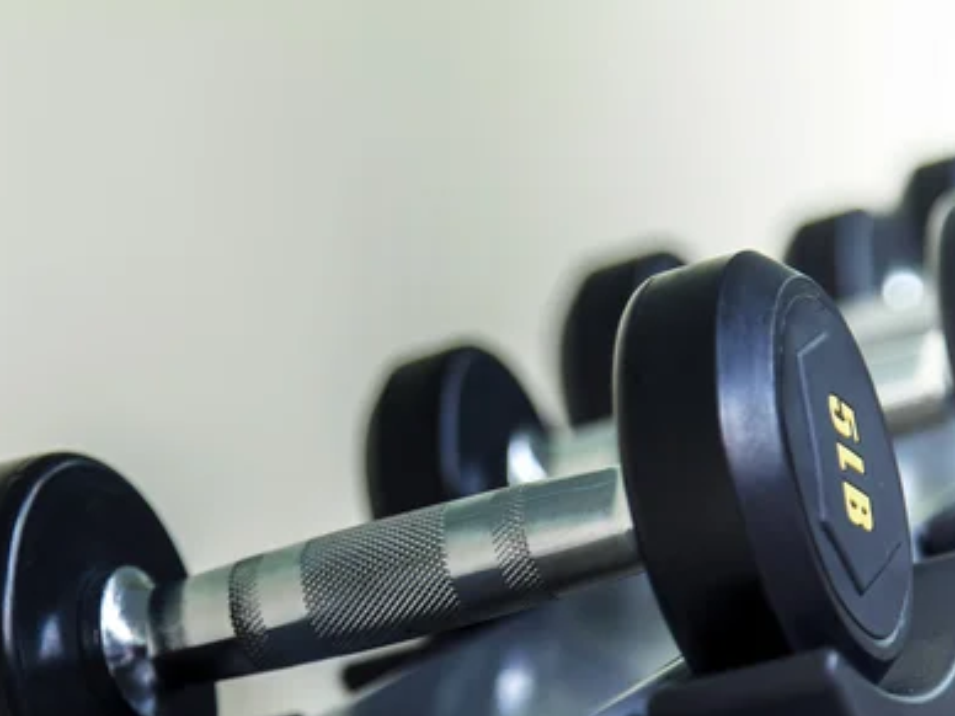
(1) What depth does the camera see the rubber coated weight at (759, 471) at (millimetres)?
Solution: About 404 mm.
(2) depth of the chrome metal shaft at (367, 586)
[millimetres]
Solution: About 479 mm.
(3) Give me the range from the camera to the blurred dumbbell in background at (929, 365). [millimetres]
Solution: About 602 mm.
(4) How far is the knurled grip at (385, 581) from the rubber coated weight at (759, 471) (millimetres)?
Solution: About 105 mm.
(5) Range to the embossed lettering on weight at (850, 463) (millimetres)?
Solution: About 436 mm.
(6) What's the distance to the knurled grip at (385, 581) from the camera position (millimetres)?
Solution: About 478 mm.
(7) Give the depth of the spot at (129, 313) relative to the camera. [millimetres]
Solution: About 657 mm.
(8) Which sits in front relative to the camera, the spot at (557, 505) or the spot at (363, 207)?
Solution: The spot at (557, 505).
